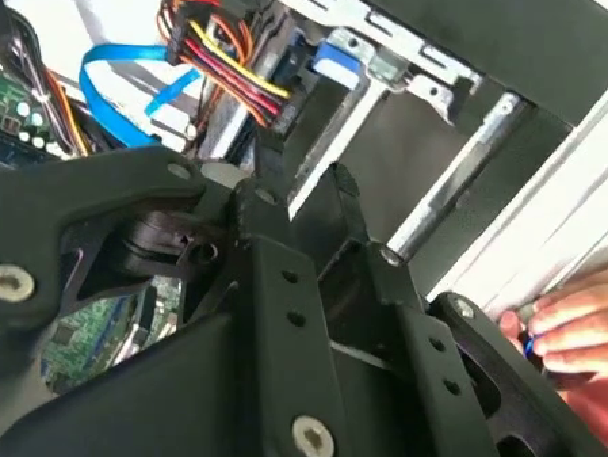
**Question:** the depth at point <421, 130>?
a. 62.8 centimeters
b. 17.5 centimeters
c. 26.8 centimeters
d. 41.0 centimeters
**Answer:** c

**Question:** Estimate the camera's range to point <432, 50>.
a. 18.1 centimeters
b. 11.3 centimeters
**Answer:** a

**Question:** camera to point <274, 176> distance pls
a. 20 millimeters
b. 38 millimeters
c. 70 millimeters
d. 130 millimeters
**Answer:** d

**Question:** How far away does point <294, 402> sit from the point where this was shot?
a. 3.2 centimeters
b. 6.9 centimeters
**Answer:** b

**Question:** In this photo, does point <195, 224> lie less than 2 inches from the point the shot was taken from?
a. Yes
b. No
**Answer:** b

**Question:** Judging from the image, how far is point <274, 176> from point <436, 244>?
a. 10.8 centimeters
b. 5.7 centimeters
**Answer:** a

